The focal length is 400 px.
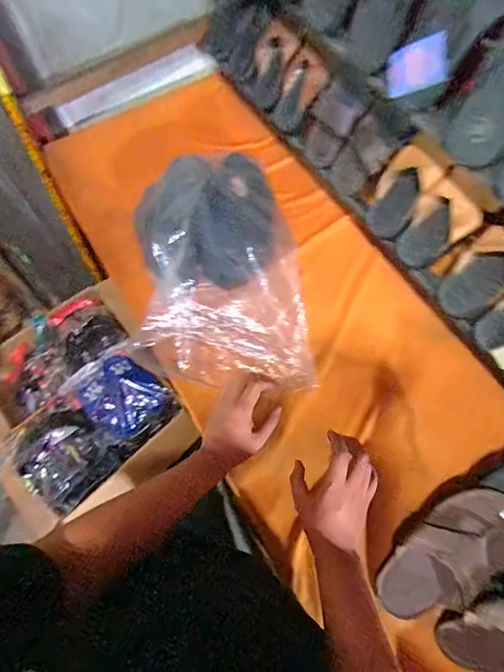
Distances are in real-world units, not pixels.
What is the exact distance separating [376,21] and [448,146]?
20.7 centimetres

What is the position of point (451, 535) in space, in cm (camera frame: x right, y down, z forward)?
(29.2, 29.2, 58.3)

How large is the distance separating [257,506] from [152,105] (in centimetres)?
103.1

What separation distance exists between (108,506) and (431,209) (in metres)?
0.67

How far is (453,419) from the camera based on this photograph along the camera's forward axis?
2.622ft

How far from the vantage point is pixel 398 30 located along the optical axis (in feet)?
1.81

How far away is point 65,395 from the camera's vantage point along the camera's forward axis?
1124 millimetres

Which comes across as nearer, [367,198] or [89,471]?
[367,198]

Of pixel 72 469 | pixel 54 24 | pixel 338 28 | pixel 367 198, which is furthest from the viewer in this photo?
pixel 72 469

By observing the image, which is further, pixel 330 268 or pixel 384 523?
pixel 330 268

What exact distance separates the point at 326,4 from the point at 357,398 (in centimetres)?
67.1

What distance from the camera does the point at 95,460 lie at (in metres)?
1.07

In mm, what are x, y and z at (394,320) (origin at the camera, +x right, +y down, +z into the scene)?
(291, -32, 818)

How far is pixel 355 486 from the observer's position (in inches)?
21.39

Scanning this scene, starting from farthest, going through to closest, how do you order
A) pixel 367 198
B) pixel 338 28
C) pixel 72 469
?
pixel 72 469 → pixel 367 198 → pixel 338 28

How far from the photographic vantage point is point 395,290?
83.2 centimetres

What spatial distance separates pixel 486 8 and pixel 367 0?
17.4 cm

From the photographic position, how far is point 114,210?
45.82 inches

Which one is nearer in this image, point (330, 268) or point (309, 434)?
point (309, 434)

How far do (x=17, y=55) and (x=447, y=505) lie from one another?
117.8cm

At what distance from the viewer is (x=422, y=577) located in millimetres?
598

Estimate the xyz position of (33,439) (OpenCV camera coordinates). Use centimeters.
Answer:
(-57.8, 27.3, 105.6)

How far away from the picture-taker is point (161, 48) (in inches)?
39.38
